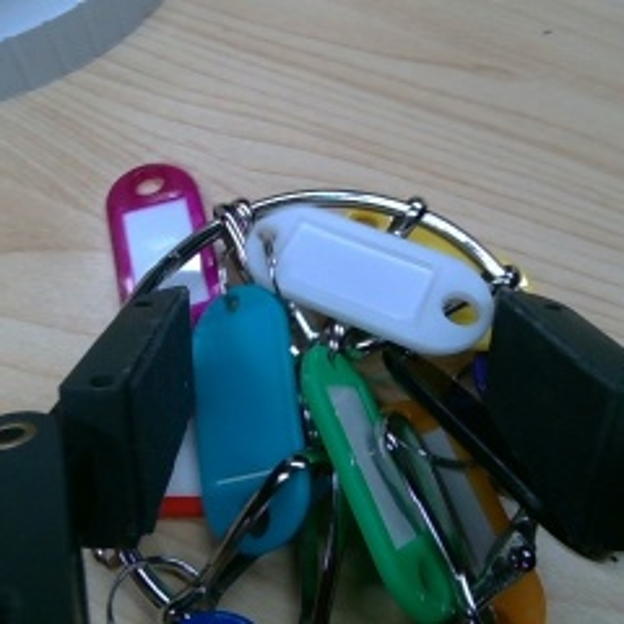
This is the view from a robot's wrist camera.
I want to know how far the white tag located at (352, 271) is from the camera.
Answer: 4.1 in
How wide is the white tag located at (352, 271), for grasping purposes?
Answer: 0.7 in
